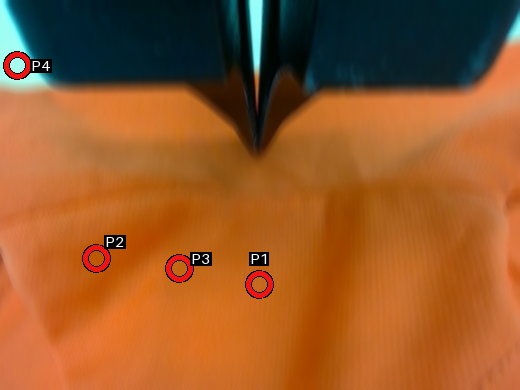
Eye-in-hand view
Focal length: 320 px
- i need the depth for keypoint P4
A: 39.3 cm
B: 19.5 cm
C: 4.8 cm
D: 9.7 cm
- B
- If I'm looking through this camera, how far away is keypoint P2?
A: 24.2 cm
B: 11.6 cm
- B
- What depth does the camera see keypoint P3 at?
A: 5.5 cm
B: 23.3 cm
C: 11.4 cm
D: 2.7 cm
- C
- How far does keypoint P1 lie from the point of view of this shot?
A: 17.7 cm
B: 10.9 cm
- B
